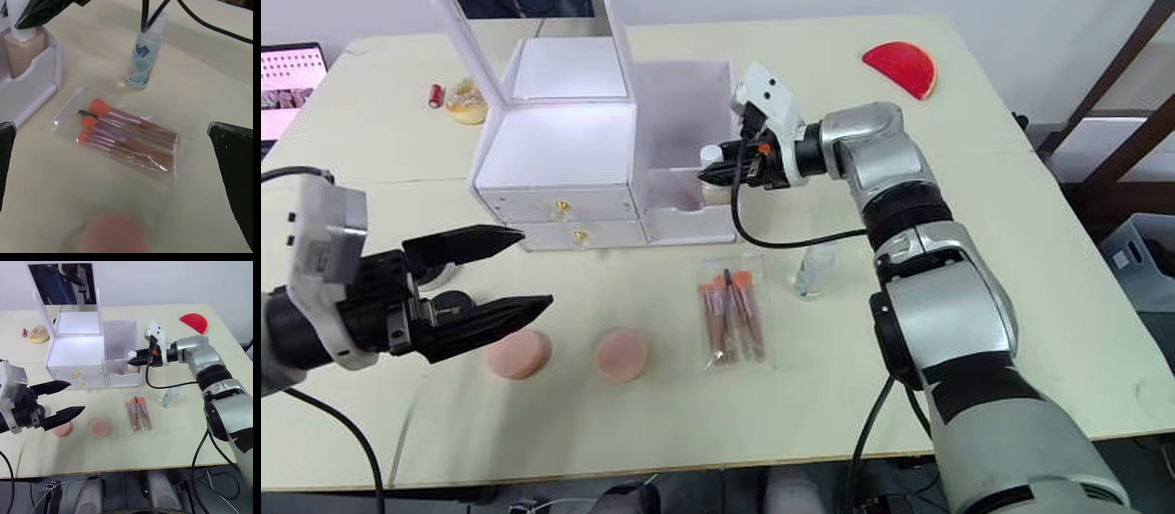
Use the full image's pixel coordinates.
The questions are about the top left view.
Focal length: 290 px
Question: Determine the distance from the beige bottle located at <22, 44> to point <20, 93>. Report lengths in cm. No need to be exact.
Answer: 5

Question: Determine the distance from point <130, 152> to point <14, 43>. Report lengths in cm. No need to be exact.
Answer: 17

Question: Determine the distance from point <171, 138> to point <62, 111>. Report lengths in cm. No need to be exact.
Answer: 13

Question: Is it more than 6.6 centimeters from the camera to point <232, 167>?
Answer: yes

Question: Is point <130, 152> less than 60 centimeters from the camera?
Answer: yes

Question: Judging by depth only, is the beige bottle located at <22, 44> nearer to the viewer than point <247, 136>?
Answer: no

